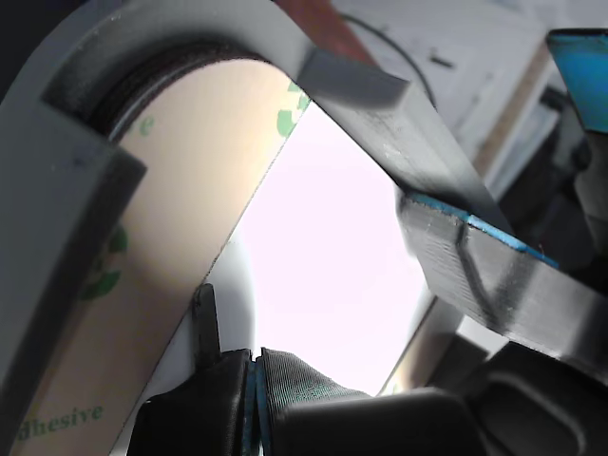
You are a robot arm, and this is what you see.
camera to the surface at x=266, y=72 distance pls
Answer in millimeters.

100

Which is further into the scene, the surface at x=28, y=440 or the surface at x=21, y=190?

surface at x=28, y=440

What depth would a depth sensor at the camera report for the surface at x=279, y=47 in millimeters?

108

Estimate how far the surface at x=200, y=131 lies from the surface at x=279, y=47 in the physical scene. Answer in millimeters.

24

Find the distance between the surface at x=92, y=206 and the camera. Answer in millimeters.

67

